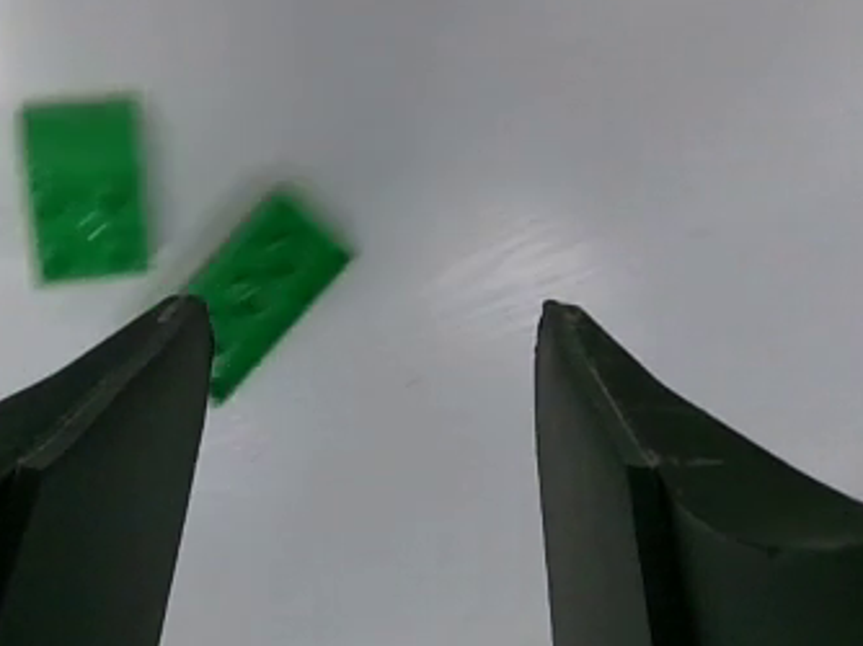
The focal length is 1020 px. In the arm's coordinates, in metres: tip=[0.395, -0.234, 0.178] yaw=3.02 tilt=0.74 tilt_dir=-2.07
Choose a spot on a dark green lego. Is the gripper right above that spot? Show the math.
Dark green lego: at (282, 254)
Spot straight below the gripper: (201, 158)
Gap right in the picture ≈ 0.023 m
Gap up in the picture ≈ -0.028 m
Picture right, in the arm's axes = (cos(yaw), sin(yaw)) = (cos(3.02), sin(3.02)) = (-0.993, 0.121)
Picture up, in the arm's axes = (-sin(yaw), cos(yaw)) = (-0.121, -0.993)
Move = gap right × picture right + gap up × picture up = 0.023 × (-0.993, 0.121) + (-0.028) × (-0.121, -0.993) = (-0.019, 0.031) m
Goal = tip + move = (0.395, -0.234) + (-0.019, 0.031) = (0.376, -0.203) m
Distance to move = √((-0.019)² + 0.031²) = 0.036 m
Lined up (within 0.02 m)? 0.036 ≥ 0.02, so no
